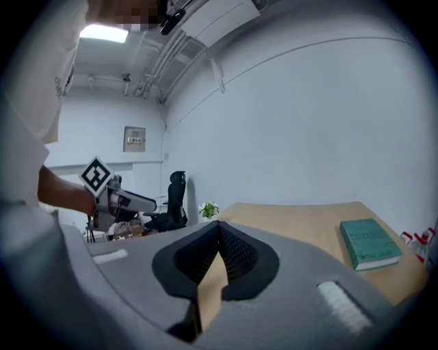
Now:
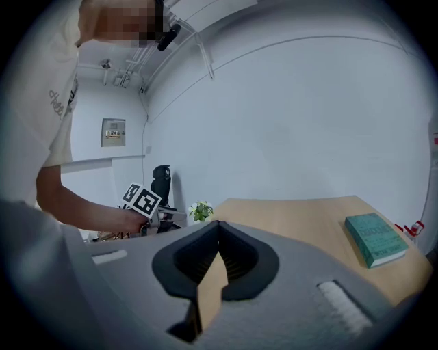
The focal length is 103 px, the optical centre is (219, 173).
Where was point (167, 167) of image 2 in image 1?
[183, 172]
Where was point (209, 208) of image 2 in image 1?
[215, 207]
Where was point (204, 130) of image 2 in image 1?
[216, 140]
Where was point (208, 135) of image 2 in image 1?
[220, 144]
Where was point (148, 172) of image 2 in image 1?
[166, 177]
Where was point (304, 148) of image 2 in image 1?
[307, 156]
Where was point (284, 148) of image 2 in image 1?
[288, 156]
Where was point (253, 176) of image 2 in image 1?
[259, 183]
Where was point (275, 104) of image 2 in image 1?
[279, 115]
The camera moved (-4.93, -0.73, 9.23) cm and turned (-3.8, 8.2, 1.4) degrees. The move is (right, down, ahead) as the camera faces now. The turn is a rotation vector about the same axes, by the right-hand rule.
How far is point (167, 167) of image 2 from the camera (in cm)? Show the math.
In image 1: (183, 172)
Lens distortion: small
Without the rotation = (183, 172) rotated by (3.8, -8.2, -1.4) degrees = (165, 166)
Shift in x = 165 - 167 = -2 px, too small to triangulate
Depth by eye ≈ 121.4 cm
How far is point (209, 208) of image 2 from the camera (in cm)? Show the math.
In image 1: (215, 207)
Lens distortion: small
Without the rotation = (215, 207) rotated by (3.8, -8.2, -1.4) degrees = (201, 200)
Shift in x = 201 - 209 = -8 px, too small to triangulate
Depth by eye ≈ 47.7 cm
